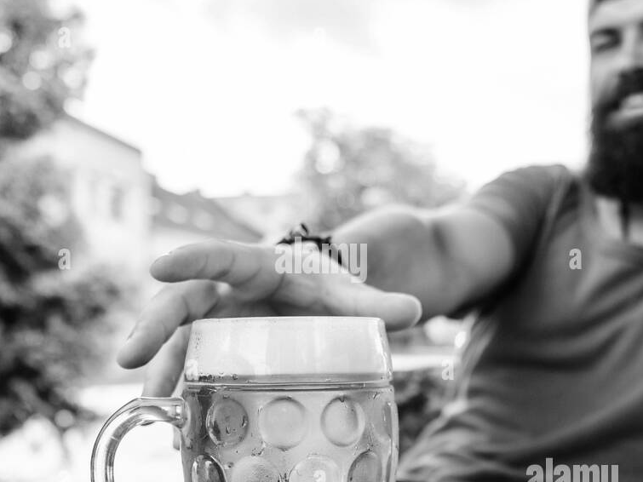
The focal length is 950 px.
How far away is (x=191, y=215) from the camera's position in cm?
517

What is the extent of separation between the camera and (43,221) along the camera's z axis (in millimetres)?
4216

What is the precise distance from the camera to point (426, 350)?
356 centimetres

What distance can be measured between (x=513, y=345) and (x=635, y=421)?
21 centimetres

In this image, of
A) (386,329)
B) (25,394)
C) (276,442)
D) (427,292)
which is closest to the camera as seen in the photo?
(276,442)

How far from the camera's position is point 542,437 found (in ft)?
4.36

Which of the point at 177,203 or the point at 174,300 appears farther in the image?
the point at 177,203

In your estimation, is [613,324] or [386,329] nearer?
[386,329]

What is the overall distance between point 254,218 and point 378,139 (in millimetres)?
754

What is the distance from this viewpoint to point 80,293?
430 cm

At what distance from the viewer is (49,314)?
430cm

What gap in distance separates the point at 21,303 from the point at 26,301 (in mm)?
24

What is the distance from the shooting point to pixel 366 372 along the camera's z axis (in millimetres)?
519

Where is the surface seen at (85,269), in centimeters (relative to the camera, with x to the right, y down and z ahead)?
(-107, 13, 433)

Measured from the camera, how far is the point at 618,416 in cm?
132

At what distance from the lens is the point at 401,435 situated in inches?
78.5

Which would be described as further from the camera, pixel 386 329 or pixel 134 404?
pixel 386 329

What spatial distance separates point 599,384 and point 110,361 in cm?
336

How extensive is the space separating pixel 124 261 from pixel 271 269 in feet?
12.7

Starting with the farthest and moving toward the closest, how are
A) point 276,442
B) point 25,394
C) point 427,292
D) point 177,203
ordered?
point 177,203, point 25,394, point 427,292, point 276,442

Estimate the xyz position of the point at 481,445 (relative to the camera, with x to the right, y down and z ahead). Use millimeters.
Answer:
(233, 298, 1372)

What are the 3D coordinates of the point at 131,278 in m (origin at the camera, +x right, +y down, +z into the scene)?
(-0.89, 0.17, 4.45)

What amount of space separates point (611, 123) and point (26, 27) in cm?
328
